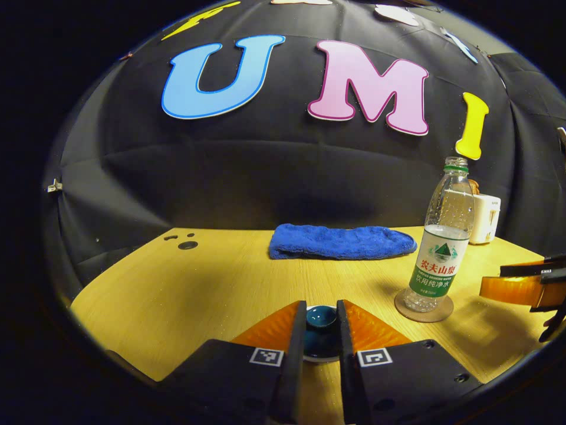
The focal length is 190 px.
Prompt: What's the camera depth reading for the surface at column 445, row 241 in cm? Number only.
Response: 13.9

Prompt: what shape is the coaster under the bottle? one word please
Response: round

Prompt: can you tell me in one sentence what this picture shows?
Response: a gripper with orange fingers is at a wooden table with a blue towel and a water bottle on it, in front of a black backdrop with colorful letters.

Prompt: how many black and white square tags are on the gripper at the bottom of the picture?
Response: there are two black and white square tags on it.

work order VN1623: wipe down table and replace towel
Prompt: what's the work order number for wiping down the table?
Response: the work order number is VN1623.

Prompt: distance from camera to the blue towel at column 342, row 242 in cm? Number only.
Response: 42.2

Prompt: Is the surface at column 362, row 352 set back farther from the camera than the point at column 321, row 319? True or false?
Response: False.

